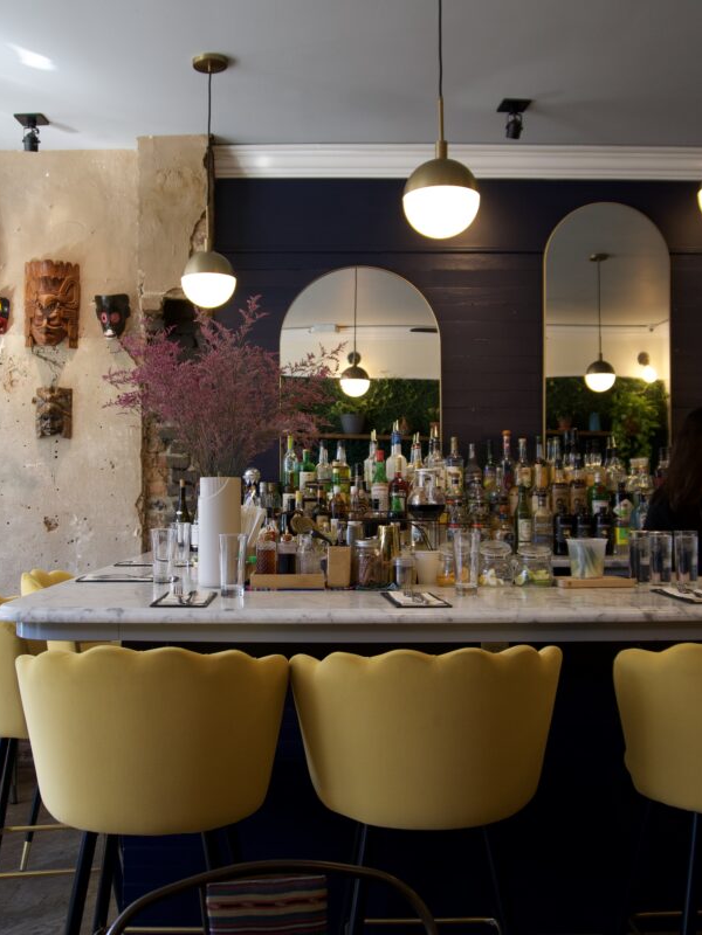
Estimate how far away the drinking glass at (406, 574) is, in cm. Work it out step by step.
Edge pixels: (404, 554), (406, 595)
Physical size ≈ 12.3 cm
Apparent size = √((406 − 404)² + (595 − 554)²) = 41 px
Focal length ≈ 850 px
Distance from the camera = focal length × physical size ÷ apparent size = 850 × 12.3 ÷ 41 = 255.0 cm
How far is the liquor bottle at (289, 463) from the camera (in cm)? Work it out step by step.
Edge pixels: (293, 435), (287, 492)
Physical size ≈ 31.3 cm
Apparent size = √((293 − 287)² + (492 − 435)²) = 57 px
Distance from the camera = focal length × physical size ÷ apparent size = 850 × 31.3 ÷ 57 = 466.8 cm
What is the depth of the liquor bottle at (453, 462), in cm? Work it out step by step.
Edge pixels: (452, 436), (457, 496)
Physical size ≈ 32.3 cm
Apparent size = √((457 − 452)² + (496 − 436)²) = 60 px
Distance from the camera = focal length × physical size ÷ apparent size = 850 × 32.3 ÷ 60 = 457.6 cm
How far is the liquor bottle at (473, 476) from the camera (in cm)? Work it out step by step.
Edge pixels: (474, 443), (472, 510)
Physical size ≈ 35.9 cm
Apparent size = √((474 − 472)² + (510 − 443)²) = 67 px
Distance from the camera = focal length × physical size ÷ apparent size = 850 × 35.9 ÷ 67 = 455.4 cm
